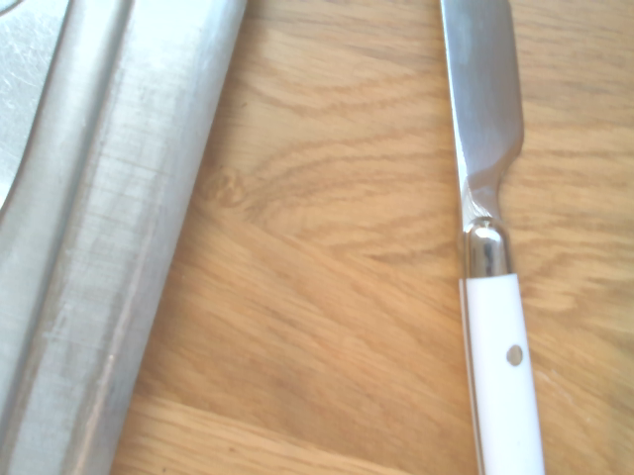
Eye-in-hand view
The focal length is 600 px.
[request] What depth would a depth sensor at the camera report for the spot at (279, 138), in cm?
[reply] ~16.0cm
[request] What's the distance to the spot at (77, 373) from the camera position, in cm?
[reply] ~14.4cm
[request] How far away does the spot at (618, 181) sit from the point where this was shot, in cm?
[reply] ~15.7cm
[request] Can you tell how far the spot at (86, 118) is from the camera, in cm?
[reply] ~14.7cm
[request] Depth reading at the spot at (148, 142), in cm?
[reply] ~14.6cm
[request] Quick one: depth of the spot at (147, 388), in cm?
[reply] ~15.9cm
